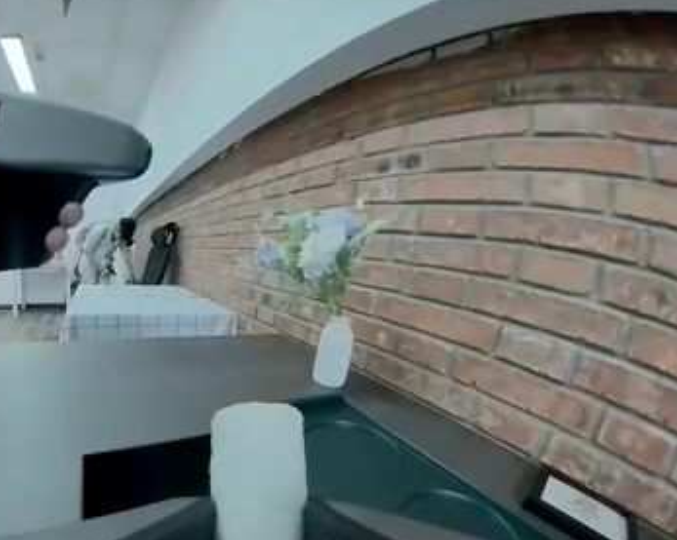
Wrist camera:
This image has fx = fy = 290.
Q: Which is further off, the cylinder at (258, 517) or the box lid at (453, 501)?
A: the box lid
Q: Which is further off, the spot at pixel (176, 367) or the spot at pixel (389, 104)?
A: the spot at pixel (389, 104)
Q: Which is further off, the spot at pixel (242, 260) or the spot at pixel (57, 459)?
A: the spot at pixel (242, 260)
Q: What's the distance to the spot at pixel (373, 244) from the camera position?
A: 65.4 cm
Q: How far is the spot at pixel (346, 299) from where the picture was taken?
A: 68.7 cm
Q: Where along the depth axis is the spot at pixel (358, 326), counting from the camera?
A: 64.9 cm
